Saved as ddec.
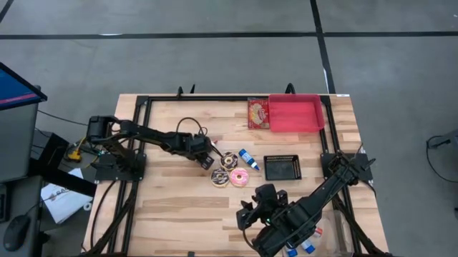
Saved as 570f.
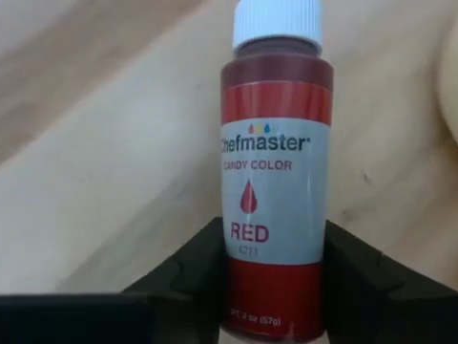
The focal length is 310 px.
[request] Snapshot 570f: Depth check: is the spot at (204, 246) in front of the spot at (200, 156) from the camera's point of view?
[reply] yes
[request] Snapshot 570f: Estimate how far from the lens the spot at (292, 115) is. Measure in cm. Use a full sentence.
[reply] Measured from the camera, the spot at (292, 115) is 7.5 centimetres away.
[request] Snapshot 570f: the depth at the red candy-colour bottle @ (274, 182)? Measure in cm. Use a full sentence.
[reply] Judging by eye, the red candy-colour bottle @ (274, 182) is 7.6 centimetres from the camera.
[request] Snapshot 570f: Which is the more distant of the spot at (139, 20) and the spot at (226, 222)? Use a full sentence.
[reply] In terms of distance to the camera, between the spot at (139, 20) and the spot at (226, 222) the larger belongs to the spot at (139, 20).
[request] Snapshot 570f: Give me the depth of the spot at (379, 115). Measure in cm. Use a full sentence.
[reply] Looking through the camera, the spot at (379, 115) is about 11.5 centimetres away.
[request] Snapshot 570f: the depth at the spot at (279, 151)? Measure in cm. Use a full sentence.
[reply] The z-distance from the camera to the spot at (279, 151) is 7.5 centimetres.
